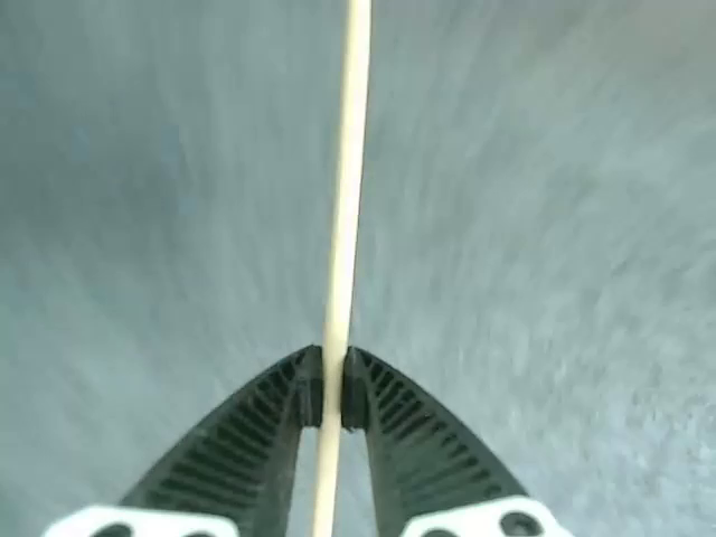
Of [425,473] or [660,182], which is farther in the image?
[660,182]

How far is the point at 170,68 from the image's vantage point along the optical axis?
8.37 inches

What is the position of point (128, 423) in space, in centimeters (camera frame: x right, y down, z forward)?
(-10.0, 6.4, 20.8)

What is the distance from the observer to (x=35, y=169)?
0.666ft

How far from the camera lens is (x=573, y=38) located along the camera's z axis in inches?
10.07

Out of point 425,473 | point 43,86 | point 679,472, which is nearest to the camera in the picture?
point 425,473

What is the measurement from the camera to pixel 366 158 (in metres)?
0.233

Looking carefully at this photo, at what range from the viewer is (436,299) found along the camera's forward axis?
0.238 metres

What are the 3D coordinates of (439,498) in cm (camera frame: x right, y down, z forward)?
(1.1, 3.7, 8.2)

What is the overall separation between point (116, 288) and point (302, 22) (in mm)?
139

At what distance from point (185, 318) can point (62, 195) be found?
69 mm

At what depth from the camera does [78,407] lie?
20.5 cm

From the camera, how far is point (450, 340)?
0.782 ft

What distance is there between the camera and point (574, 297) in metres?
0.252

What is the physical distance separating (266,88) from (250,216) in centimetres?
5.6

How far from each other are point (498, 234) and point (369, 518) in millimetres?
144
